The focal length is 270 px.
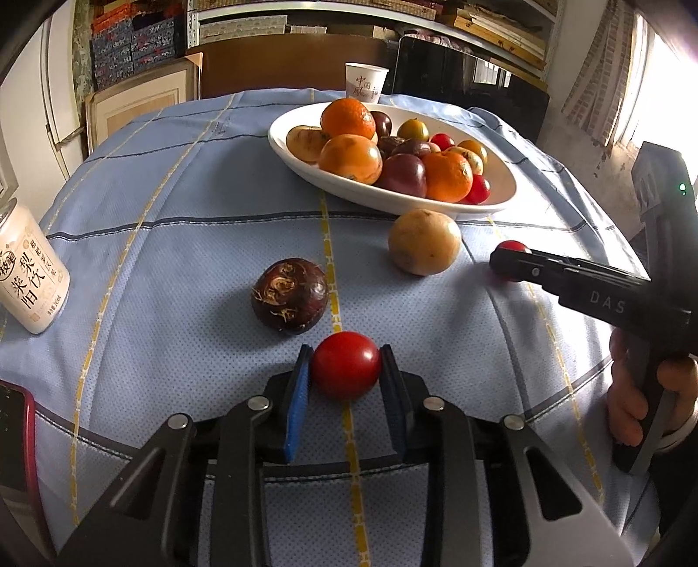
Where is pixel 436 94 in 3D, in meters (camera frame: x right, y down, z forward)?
(0.840, -1.769, 1.891)

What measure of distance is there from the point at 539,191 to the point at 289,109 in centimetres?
40.9

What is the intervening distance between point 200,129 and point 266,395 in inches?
15.06

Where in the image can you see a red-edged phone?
[18, 436]

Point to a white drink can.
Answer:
(29, 275)

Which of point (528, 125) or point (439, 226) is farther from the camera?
point (528, 125)

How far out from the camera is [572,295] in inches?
3.92

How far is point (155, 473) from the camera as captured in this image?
0.150 ft

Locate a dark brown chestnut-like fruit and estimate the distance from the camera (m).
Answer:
[290,295], 0.126 m

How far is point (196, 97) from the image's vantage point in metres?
0.800

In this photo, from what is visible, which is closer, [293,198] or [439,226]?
[439,226]

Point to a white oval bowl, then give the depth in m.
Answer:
(349,192), 0.171 m

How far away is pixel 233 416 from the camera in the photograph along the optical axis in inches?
2.75

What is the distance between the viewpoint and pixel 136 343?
0.118 metres

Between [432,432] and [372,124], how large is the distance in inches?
8.04

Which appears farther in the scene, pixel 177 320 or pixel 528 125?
pixel 528 125

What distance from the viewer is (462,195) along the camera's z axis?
19.2 centimetres

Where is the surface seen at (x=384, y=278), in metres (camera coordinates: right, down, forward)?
(0.025, -0.006, 0.165)

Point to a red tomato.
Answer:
[345,364]

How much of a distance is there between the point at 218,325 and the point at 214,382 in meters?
0.033

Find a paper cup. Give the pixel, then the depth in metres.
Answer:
(365, 83), 0.337 metres

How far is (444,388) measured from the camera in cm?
12.7

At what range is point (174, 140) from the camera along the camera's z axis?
274mm
